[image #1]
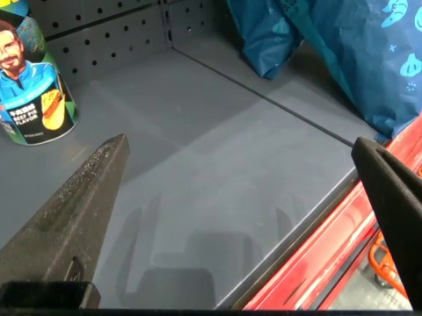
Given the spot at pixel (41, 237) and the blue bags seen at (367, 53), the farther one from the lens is the blue bags seen at (367, 53).
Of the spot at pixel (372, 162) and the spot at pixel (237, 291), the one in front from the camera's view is the spot at pixel (372, 162).
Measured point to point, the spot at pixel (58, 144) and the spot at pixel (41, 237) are 235 millimeters apart.
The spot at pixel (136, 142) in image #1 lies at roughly 279 millimeters from the camera.
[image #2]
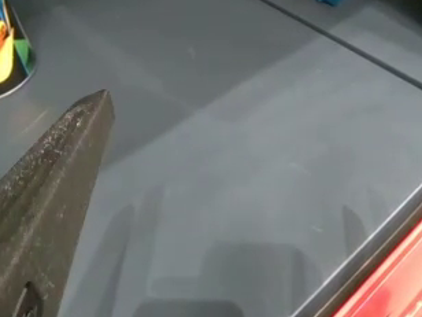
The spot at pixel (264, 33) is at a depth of 317 millimeters.
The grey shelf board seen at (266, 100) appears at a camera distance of 276 millimeters.
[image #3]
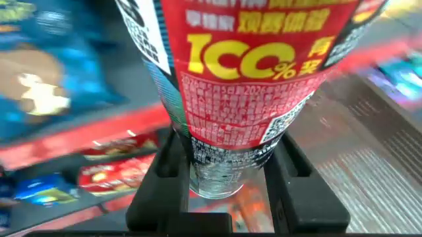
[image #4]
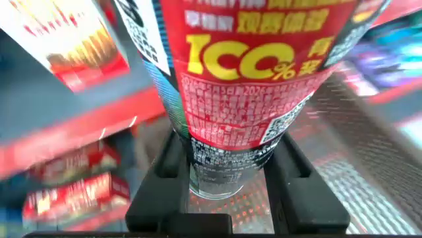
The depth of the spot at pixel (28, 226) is 621 millimeters.
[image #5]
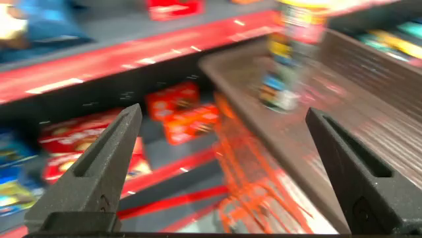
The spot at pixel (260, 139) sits 374 millimeters from the camera.
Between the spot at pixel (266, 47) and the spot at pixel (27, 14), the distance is 419 millimeters.
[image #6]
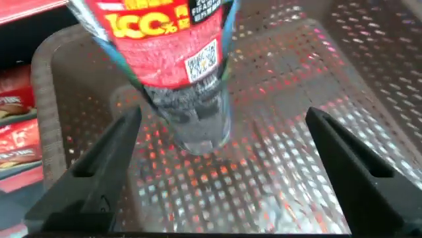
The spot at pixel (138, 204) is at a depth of 225 millimeters.
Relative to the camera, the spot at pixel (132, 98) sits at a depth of 267 millimeters.
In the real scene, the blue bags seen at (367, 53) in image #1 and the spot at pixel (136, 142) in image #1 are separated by 236 millimeters, point to point.
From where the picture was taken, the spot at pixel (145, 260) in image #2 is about 220 millimeters away.
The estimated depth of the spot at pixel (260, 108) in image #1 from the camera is 310 millimeters.
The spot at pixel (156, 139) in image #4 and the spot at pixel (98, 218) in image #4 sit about 468 millimeters from each other.
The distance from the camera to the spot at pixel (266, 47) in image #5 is 474 millimeters.
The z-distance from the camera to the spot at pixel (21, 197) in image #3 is 561 millimeters.
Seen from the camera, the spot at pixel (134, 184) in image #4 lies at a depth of 710 millimeters.
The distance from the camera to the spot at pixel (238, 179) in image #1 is 249 millimeters.
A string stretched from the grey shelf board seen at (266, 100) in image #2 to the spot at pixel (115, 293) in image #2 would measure 140 millimeters.
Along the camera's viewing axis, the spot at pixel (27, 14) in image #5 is 306 millimeters out.
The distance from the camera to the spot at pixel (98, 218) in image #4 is 652 millimeters.
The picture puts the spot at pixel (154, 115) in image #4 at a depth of 342 millimeters.
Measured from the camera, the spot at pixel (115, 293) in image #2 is 212 millimeters away.
